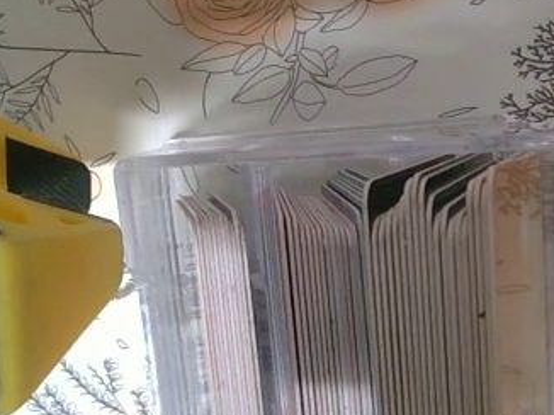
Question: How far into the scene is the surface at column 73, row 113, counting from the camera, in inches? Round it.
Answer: 8 in

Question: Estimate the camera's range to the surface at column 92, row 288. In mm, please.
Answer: 138 mm

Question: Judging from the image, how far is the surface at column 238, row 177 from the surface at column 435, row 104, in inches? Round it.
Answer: 2 in

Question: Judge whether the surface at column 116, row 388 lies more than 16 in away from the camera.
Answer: no

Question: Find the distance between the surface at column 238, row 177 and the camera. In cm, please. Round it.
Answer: 13 cm

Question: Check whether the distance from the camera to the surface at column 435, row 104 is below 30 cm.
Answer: yes

